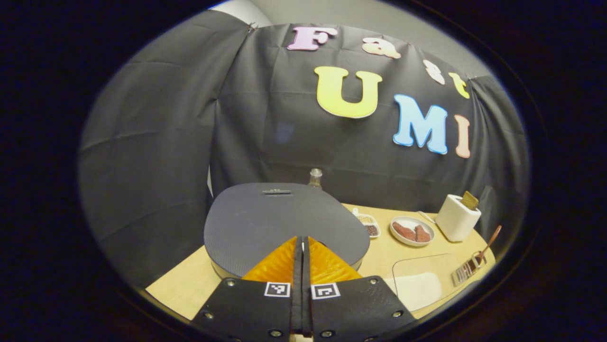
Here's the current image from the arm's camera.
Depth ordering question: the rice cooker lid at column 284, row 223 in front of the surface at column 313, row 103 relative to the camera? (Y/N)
Y
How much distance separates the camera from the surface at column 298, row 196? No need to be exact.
29 centimetres, roughly.
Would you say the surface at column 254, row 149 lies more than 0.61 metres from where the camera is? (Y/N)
Y
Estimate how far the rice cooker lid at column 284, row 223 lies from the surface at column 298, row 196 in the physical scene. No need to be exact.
Roughly 9 centimetres in a straight line.
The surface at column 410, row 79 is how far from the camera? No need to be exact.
Approximately 56 centimetres.
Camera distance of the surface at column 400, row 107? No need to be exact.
61 centimetres or so.
